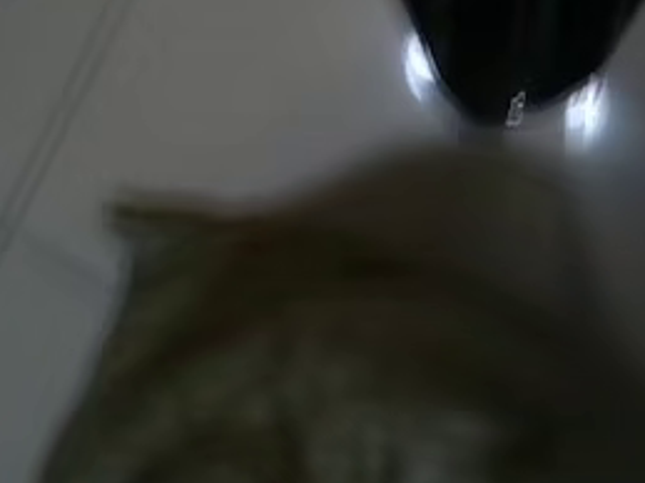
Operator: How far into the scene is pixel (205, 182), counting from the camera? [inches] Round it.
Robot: Estimated at 32 inches.
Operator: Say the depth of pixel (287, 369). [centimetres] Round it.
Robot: Roughly 51 centimetres.
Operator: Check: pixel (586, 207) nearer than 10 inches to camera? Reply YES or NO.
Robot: NO
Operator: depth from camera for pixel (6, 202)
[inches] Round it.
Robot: Roughly 34 inches.
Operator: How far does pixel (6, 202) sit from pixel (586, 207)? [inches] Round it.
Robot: Approximately 19 inches.
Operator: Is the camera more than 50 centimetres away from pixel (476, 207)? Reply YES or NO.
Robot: YES
